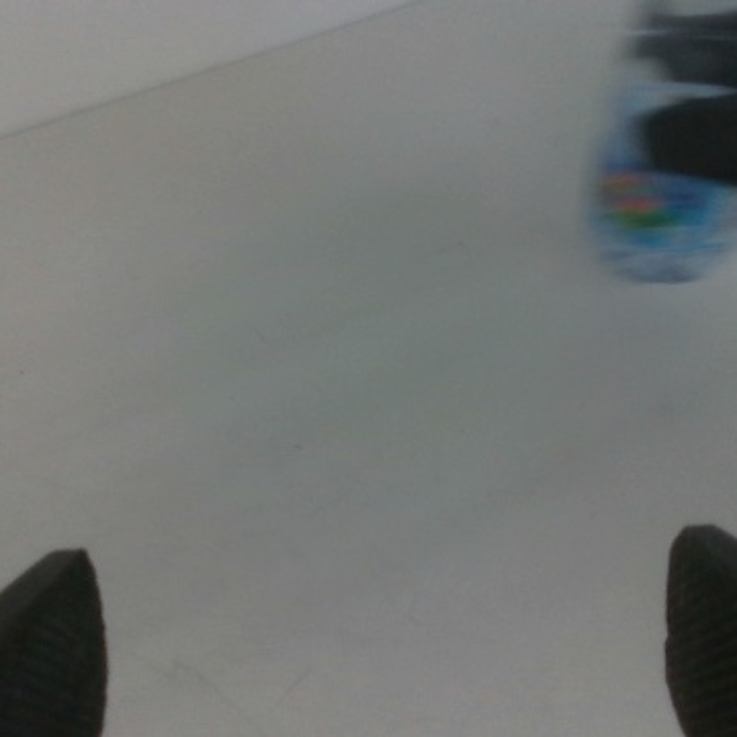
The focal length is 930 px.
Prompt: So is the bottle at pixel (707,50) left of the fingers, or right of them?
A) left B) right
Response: B) right

